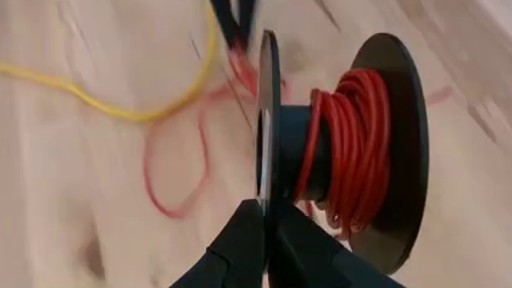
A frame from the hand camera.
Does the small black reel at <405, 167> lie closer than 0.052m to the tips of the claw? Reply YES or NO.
YES.
